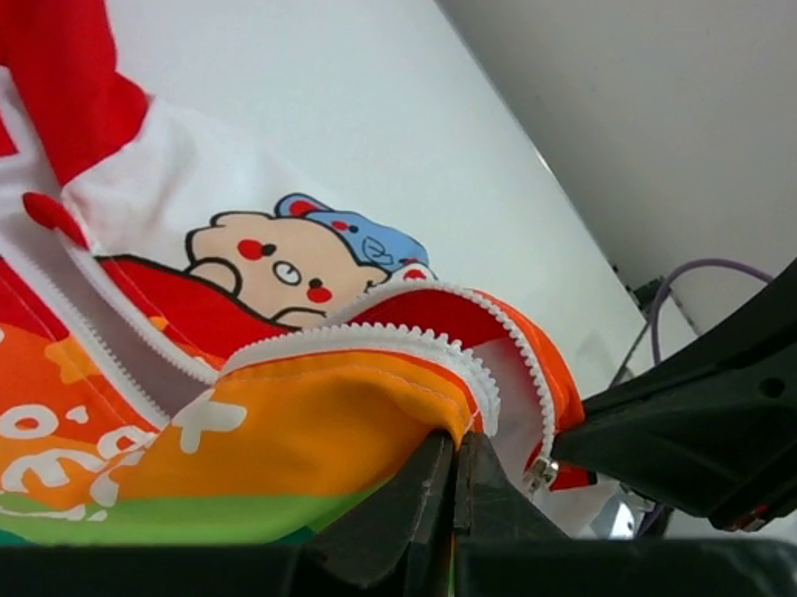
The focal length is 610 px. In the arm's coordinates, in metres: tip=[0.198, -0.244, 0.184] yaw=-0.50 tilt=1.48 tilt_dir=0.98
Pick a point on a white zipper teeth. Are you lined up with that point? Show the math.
White zipper teeth: pixel (399, 338)
Going straight down, the gripper lands at: (193, 576)
Error right in the image ≈ -0.019 m (as if seen from straight overhead; perspective puts the point's pixel right of the landing spot)
Error up in the image ≈ 0.023 m
Image right, in the arm's axes = (cos(yaw), sin(yaw)) = (cos(-0.50), sin(-0.50)) = (0.878, -0.479)
Image up, in the arm's axes = (-sin(yaw), cos(yaw)) = (0.479, 0.878)
Move = error right × image right + error up × image up = -0.019 × (0.878, -0.479) + 0.023 × (0.479, 0.878) = (-0.006, 0.029) m
Goal = tip + move = (0.198, -0.244) + (-0.006, 0.029) = (0.192, -0.215) m
Length of the move = √((-0.006)² + 0.029²) = 0.030 m
Lined up (within 0.02 m)? 0.030 ≥ 0.02, so no
